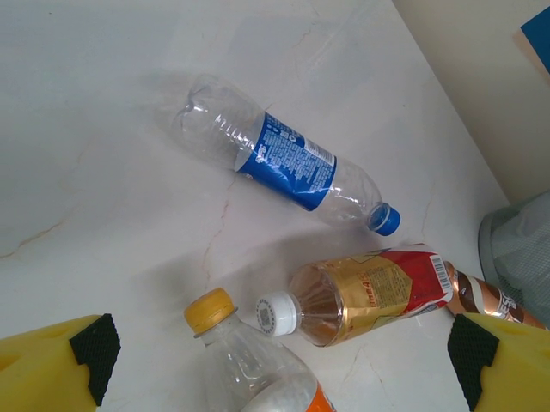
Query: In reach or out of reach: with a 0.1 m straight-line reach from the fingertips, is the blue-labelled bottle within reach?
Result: no
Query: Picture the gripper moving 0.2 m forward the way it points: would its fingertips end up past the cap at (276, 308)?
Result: yes
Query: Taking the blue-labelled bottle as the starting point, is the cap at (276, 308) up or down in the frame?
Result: down
